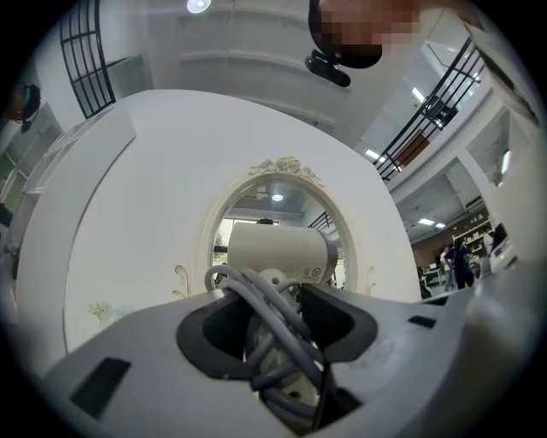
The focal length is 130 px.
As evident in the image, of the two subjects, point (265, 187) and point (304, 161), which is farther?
point (304, 161)

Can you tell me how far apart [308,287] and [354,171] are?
877 millimetres

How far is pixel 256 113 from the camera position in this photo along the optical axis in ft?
2.76

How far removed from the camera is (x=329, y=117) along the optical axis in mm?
3540

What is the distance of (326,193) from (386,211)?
0.50 meters

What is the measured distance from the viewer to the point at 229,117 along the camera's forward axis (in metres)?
0.72

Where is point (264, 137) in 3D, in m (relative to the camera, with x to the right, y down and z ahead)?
(-0.059, -0.470, 0.663)

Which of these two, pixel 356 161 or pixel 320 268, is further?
pixel 356 161

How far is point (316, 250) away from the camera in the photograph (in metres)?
0.13

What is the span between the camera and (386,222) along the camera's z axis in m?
0.58

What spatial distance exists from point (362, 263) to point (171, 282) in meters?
0.59

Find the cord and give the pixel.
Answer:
[271, 329]

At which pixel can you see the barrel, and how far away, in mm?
[279,250], 125 mm

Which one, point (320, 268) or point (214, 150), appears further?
point (214, 150)

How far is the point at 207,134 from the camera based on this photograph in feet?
1.91

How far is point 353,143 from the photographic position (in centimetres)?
361.1

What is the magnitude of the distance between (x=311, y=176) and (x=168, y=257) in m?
0.57

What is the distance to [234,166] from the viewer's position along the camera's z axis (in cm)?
49.8

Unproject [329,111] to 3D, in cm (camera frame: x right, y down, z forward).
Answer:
(180.9, -356.9, 333.9)
